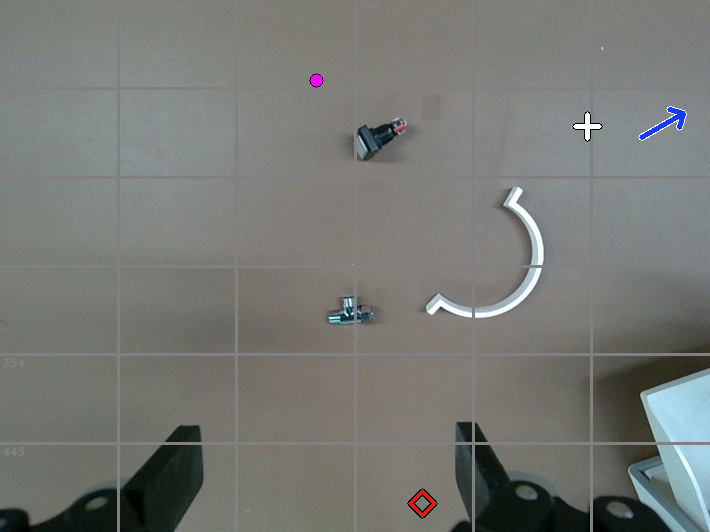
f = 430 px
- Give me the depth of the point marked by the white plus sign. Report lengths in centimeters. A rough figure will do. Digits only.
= 53
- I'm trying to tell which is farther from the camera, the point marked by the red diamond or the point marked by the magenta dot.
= point marked by the red diamond
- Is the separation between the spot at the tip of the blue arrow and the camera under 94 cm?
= Yes
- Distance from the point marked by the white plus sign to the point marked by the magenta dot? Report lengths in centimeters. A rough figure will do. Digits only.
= 34
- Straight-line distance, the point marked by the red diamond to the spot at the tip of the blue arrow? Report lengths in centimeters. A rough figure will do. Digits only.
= 63
